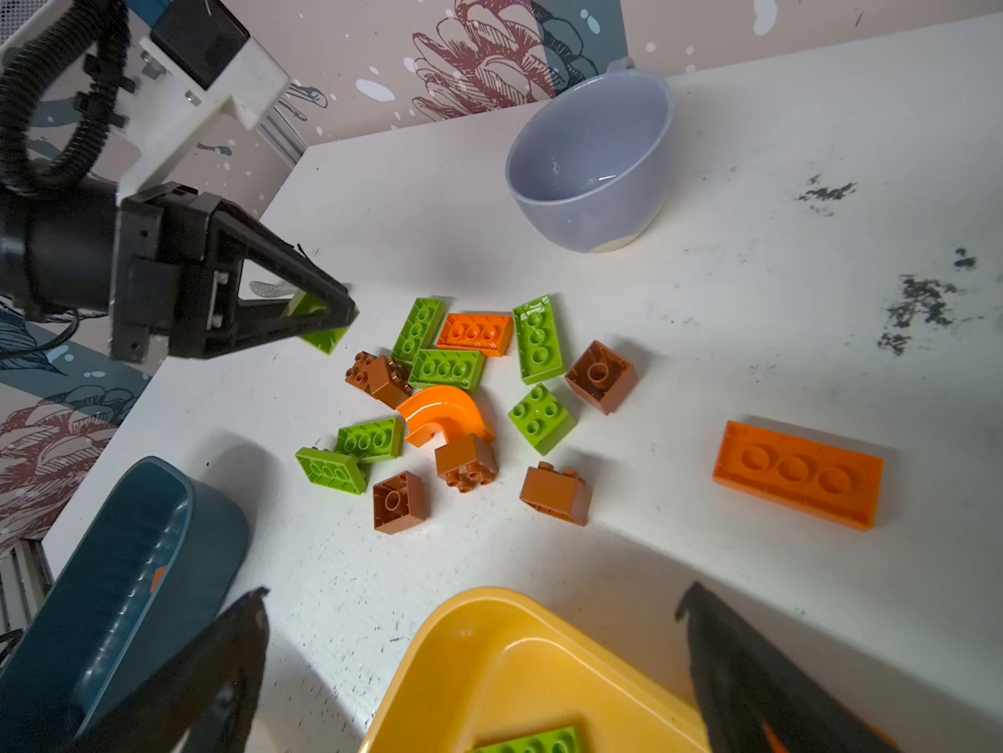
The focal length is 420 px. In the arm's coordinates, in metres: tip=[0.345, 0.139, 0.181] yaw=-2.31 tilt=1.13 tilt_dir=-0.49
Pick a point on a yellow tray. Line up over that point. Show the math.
Yellow tray: at (503, 676)
Where the gripper would land: (593, 639)
Offset right in the image ~ -0.069 m
Offset up in the image ~ -0.012 m
Image right, in the arm's axes = (cos(yaw), sin(yaw)) = (cos(-2.31), sin(-2.31)) = (-0.674, -0.739)
Image up, in the arm's axes = (-sin(yaw), cos(yaw)) = (0.739, -0.674)
Move = offset right * image right + offset up * image up = -0.069 * (-0.674, -0.739) + (-0.012) * (0.739, -0.674) = (0.038, 0.059) m
Goal = tip + move = (0.345, 0.139) + (0.038, 0.059) = (0.383, 0.198) m
Length of the move = sqrt(0.038**2 + 0.059**2) = 0.070 m
Lined up before the move (within 0.02 m)? 0.070 >= 0.02, so no
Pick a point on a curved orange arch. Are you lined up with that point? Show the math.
Curved orange arch: at (440, 411)
Where the gripper would land: (593, 639)
Offset right in the image ~ -0.111 m
Offset up in the image ~ 0.150 m
Image right, in the arm's axes = (cos(yaw), sin(yaw)) = (cos(-2.31), sin(-2.31)) = (-0.674, -0.739)
Image up, in the arm's axes = (-sin(yaw), cos(yaw)) = (0.739, -0.674)
Move = offset right * image right + offset up * image up = -0.111 * (-0.674, -0.739) + 0.150 * (0.739, -0.674) = (0.186, -0.019) m
Goal = tip + move = (0.345, 0.139) + (0.186, -0.019) = (0.531, 0.120) m
Length of the move = sqrt(0.186**2 + (-0.019)**2) = 0.187 m
Lined up (within 0.02 m)? 0.187 >= 0.02, so no
